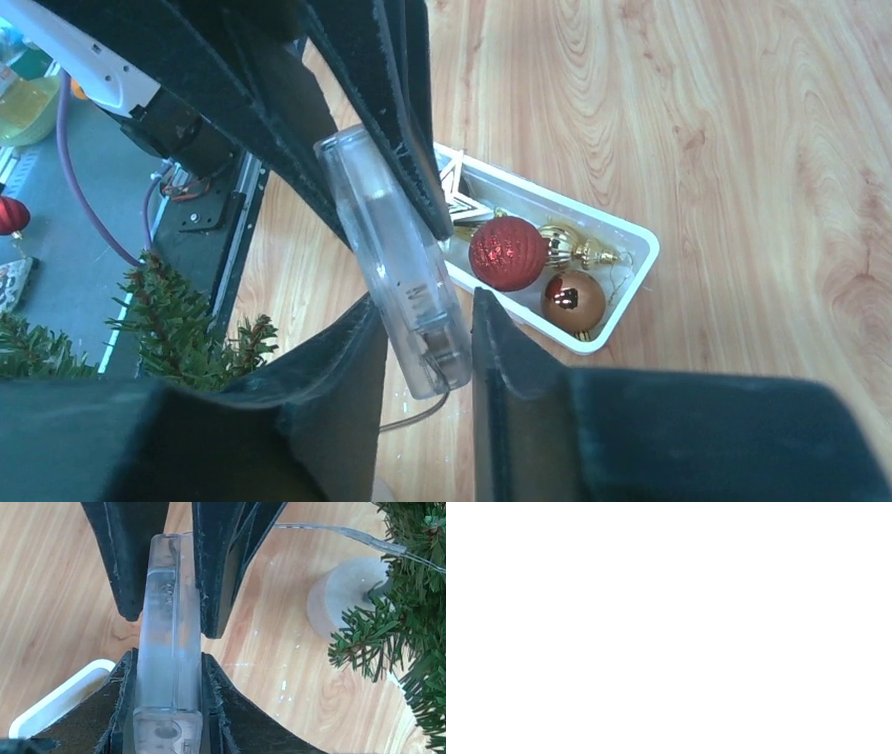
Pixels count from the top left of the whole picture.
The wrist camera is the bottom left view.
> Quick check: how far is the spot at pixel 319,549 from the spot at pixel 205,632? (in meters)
0.300 meters
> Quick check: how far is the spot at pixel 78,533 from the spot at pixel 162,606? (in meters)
0.308 meters
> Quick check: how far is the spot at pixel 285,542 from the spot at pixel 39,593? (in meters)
0.240 meters
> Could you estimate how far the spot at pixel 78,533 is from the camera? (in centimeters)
39.7 centimeters
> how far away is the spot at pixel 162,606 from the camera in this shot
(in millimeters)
127 millimeters
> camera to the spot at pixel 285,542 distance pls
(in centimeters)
42.2 centimeters
